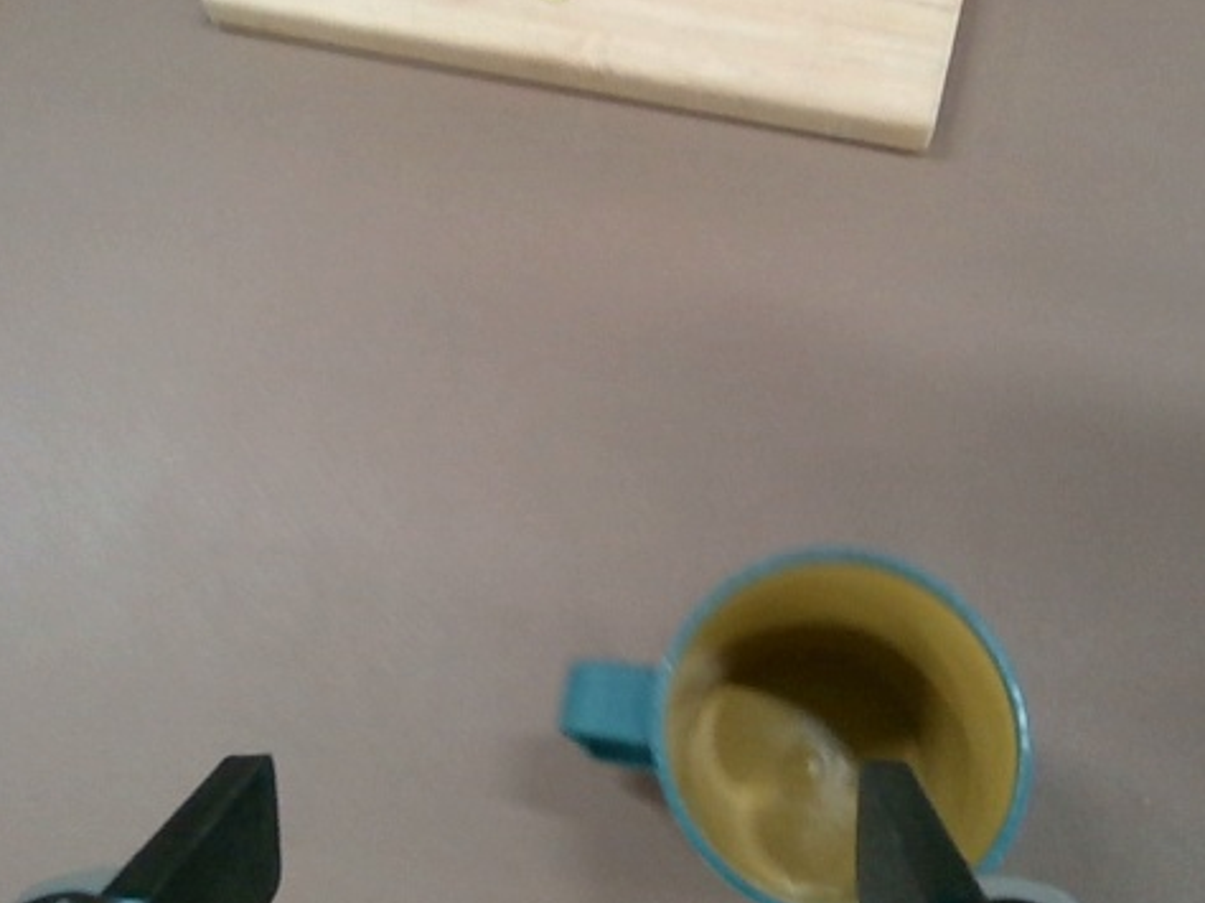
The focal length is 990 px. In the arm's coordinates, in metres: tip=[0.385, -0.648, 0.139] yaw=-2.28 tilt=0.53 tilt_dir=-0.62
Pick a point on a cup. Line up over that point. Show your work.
Cup: pixel (845, 733)
Spot straight below the gripper: (626, 855)
Error right in the picture ~ 0.063 m
Error up in the picture ~ 0.028 m
Picture right, in the arm's axes = (cos(yaw), sin(yaw)) = (cos(-2.28), sin(-2.28)) = (-0.651, -0.759)
Picture up, in the arm's axes = (-sin(yaw), cos(yaw)) = (0.759, -0.651)
Move = error right * picture right + error up * picture up = 0.063 * (-0.651, -0.759) + 0.028 * (0.759, -0.651) = (-0.020, -0.066) m
New position = tip + move = (0.385, -0.648) + (-0.020, -0.066) = (0.365, -0.714) m
Length of the move = sqrt((-0.020)**2 + (-0.066)**2) = 0.069 m
Lined up already (within 0.02 m)? 0.069 >= 0.02, so no
